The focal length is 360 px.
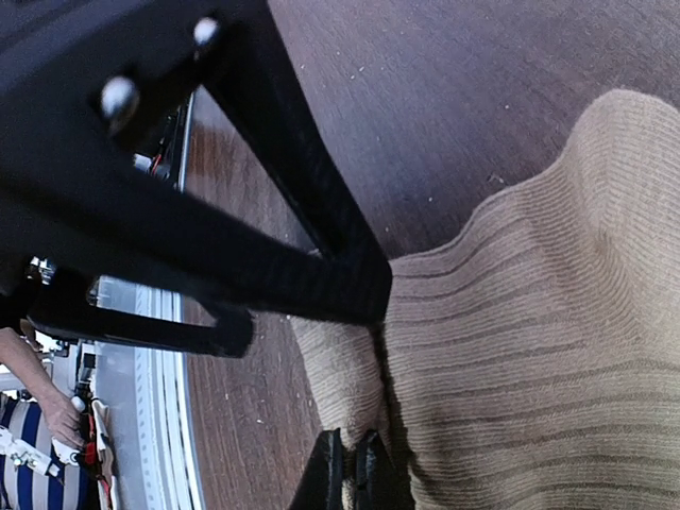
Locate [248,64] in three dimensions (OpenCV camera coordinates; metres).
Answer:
(-0.019, -0.037, 0.063)

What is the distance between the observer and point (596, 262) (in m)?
0.067

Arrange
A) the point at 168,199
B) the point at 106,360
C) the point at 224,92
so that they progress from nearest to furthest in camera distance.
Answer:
the point at 168,199, the point at 224,92, the point at 106,360

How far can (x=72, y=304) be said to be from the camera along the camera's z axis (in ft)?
0.282

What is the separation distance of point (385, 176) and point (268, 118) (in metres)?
0.061

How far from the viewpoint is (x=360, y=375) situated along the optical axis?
10.0 cm

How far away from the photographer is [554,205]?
77 millimetres

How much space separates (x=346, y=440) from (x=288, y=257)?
58 mm

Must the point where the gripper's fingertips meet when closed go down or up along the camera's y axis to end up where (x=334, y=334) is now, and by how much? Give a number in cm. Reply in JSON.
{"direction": "up", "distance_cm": 3.0}

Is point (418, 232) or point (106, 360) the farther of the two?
point (106, 360)

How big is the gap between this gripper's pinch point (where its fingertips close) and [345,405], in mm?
12

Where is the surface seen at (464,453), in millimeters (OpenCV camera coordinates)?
(30, 50, 78)

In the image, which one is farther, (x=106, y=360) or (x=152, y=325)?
(x=106, y=360)

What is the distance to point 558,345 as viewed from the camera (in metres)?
0.070

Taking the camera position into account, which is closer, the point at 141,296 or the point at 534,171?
the point at 534,171

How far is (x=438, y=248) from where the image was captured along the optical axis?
0.329 ft

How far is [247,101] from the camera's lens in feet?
0.220

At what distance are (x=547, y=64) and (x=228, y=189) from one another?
0.191m

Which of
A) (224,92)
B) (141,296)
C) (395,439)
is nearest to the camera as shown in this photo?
(224,92)

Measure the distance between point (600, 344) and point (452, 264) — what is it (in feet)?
0.149

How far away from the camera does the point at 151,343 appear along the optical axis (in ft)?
0.320

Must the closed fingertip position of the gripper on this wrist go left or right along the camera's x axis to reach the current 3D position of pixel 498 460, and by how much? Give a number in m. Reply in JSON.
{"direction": "right", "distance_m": 0.035}

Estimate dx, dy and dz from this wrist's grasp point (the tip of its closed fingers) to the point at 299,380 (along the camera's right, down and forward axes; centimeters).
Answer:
(-1.9, -0.6, 3.8)

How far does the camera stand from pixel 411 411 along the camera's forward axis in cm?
9.2

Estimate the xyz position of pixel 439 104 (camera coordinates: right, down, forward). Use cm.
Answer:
(3.1, -4.9, 11.0)

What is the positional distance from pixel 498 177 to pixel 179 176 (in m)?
0.319

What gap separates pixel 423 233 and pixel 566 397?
6.1 cm
